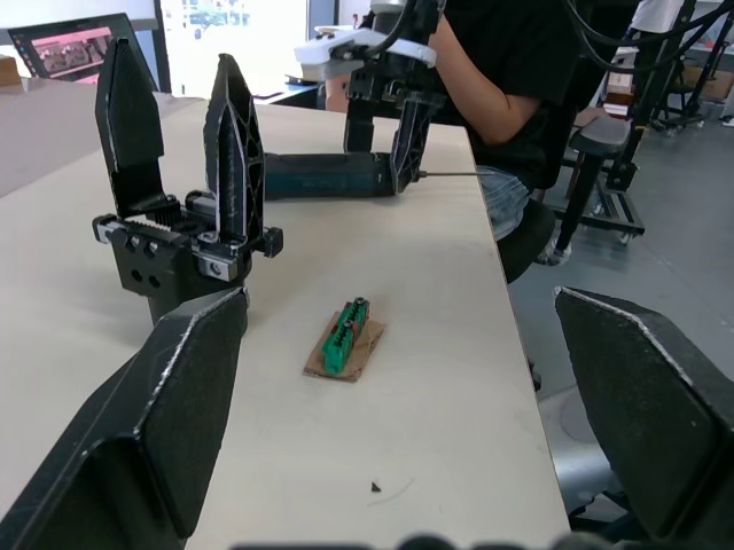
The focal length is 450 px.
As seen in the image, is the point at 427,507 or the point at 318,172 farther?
the point at 318,172

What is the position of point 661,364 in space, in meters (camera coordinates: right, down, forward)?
(0.045, 0.014, 0.068)

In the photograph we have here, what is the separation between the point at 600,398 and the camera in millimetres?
85

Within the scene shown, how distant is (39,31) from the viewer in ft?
2.434

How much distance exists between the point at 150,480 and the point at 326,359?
0.531ft

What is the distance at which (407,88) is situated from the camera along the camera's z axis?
1.123ft

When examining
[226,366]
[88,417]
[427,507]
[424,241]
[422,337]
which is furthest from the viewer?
[424,241]

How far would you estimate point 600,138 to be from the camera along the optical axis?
89.1 centimetres

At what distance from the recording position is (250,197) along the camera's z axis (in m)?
0.191

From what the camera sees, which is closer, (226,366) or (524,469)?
(226,366)

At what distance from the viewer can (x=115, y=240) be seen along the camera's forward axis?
192 mm

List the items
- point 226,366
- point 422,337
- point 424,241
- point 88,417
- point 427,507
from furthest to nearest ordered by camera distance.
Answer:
point 424,241 → point 422,337 → point 427,507 → point 226,366 → point 88,417

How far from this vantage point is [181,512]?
66 millimetres

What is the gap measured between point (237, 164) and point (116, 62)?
6.2 cm

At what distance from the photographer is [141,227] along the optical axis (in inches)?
7.82

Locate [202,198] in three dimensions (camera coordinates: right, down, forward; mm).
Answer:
(-81, -37, 221)

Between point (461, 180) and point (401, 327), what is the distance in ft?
0.808

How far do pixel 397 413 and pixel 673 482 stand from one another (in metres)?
0.152

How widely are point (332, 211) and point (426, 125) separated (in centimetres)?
10.5

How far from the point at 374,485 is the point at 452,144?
0.484 m

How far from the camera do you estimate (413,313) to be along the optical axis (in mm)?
275

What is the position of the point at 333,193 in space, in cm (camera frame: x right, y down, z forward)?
(-2.9, -6.8, 38.7)

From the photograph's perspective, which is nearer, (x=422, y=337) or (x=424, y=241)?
(x=422, y=337)
